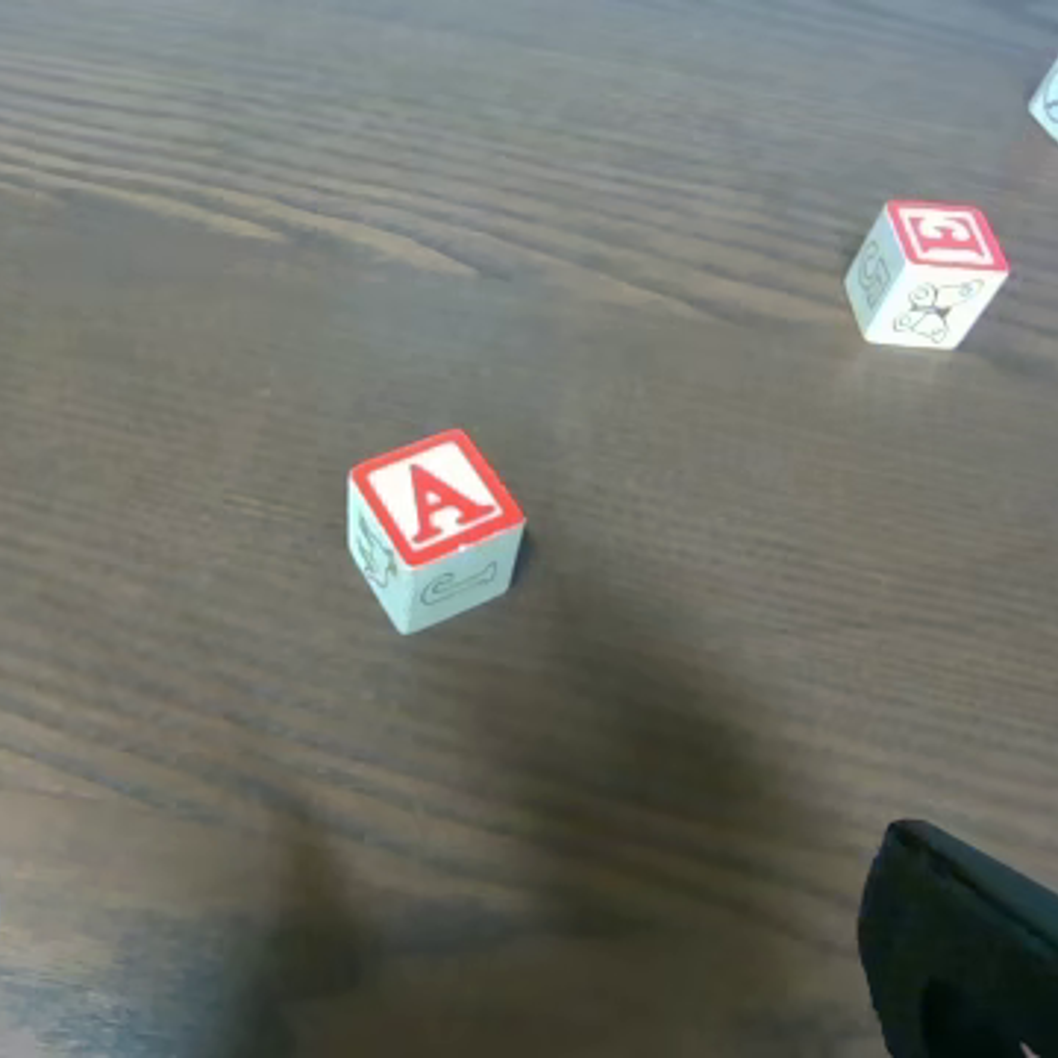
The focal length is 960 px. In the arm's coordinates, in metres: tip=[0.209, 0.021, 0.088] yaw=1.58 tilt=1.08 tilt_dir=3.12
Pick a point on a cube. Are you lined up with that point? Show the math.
Cube: pixel (433, 515)
Where the gripper would land if lowered vertically: (373, 1026)
Error right in the image ≈ 0.009 m
Error up in the image ≈ 0.095 m
Image right, in the arm's axes = (cos(yaw), sin(yaw)) = (cos(1.58), sin(1.58)) = (-0.009, 1.000)
Image up, in the arm's axes = (-sin(yaw), cos(yaw)) = (-1.000, -0.009)
Move = error right × image right + error up × image up = 0.009 × (-0.009, 1.000) + 0.095 × (-1.000, -0.009) = (-0.095, 0.008) m
New position = tip + move = (0.209, 0.021) + (-0.095, 0.008) = (0.114, 0.029) m
Length of the move = √((-0.095)² + 0.008²) = 0.095 m
Lined up (within 0.02 m)? 0.095 ≥ 0.02, so no
